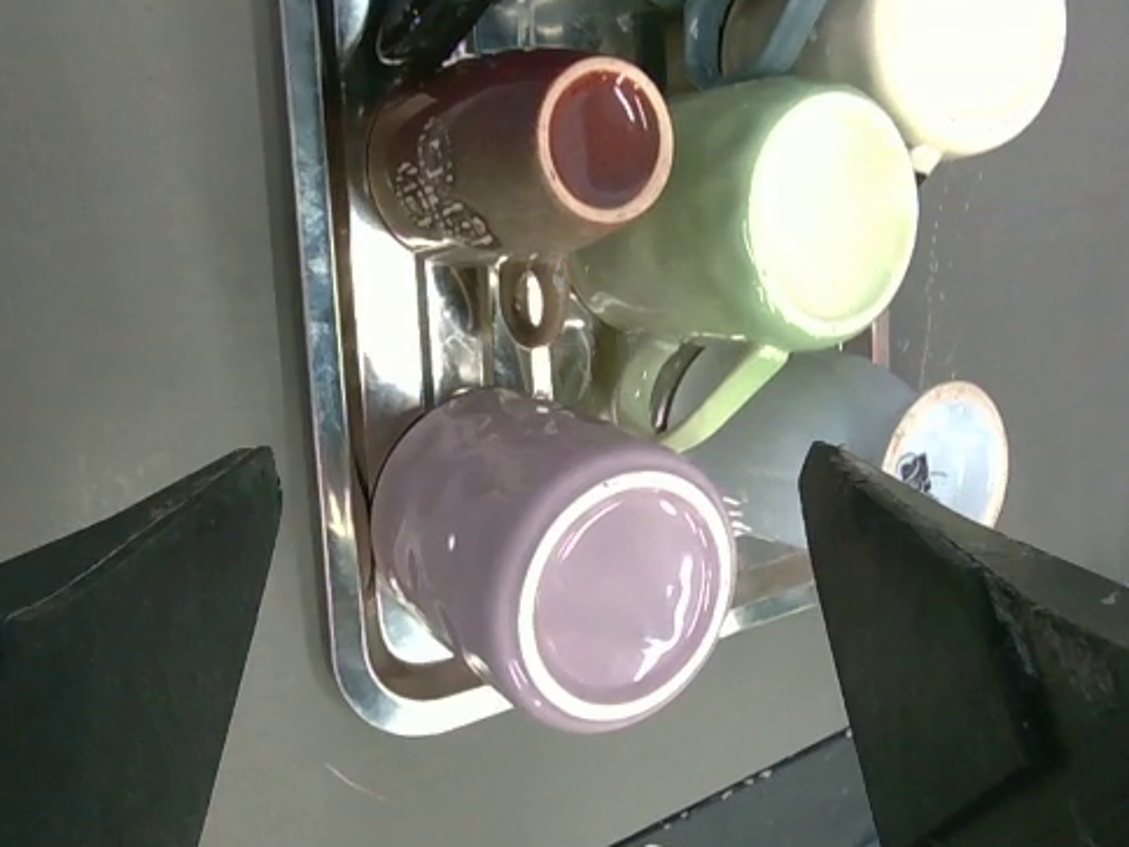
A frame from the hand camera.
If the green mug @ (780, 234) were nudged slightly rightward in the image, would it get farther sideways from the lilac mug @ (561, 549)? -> yes
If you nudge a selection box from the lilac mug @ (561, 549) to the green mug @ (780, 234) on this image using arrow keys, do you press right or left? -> right
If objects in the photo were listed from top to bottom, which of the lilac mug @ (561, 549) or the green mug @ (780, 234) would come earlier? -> the green mug
